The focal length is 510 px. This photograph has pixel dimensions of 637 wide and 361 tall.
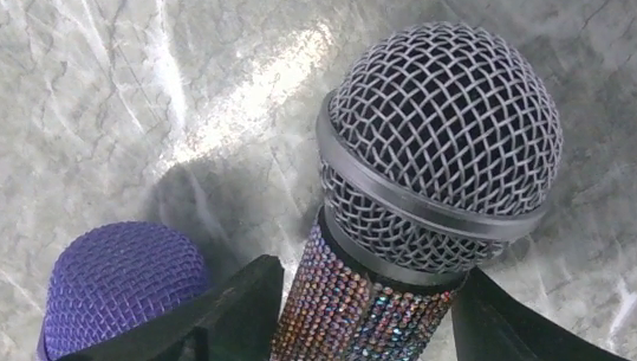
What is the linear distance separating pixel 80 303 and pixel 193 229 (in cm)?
4.4

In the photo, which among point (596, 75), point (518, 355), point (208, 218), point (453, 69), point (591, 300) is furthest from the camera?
point (208, 218)

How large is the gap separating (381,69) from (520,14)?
42 mm

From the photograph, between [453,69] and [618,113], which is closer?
[453,69]

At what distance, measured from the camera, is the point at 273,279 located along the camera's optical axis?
0.140 meters

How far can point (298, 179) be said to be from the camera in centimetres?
15.3

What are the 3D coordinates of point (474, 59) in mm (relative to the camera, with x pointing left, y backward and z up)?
(-30, -96, 23)

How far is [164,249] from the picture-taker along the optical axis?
0.496 ft

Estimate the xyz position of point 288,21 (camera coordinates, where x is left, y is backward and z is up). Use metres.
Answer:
(0.007, -0.134, 0.040)

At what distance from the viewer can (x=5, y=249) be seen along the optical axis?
0.202m

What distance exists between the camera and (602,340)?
0.146 metres

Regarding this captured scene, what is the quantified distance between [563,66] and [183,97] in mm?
103

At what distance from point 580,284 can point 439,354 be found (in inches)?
2.07

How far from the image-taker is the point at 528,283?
0.476 ft

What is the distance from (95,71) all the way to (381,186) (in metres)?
0.103

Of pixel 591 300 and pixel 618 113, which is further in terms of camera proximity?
pixel 591 300

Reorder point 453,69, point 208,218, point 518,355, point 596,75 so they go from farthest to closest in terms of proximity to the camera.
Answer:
point 208,218 → point 596,75 → point 453,69 → point 518,355

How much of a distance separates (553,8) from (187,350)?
105 mm

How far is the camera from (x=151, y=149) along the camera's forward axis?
0.537ft

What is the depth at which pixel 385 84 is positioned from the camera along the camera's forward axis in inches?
3.86

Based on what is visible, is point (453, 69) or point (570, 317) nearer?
point (453, 69)

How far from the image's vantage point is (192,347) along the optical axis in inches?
3.36

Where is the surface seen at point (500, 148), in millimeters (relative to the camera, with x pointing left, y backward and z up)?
(-34, -93, 6)
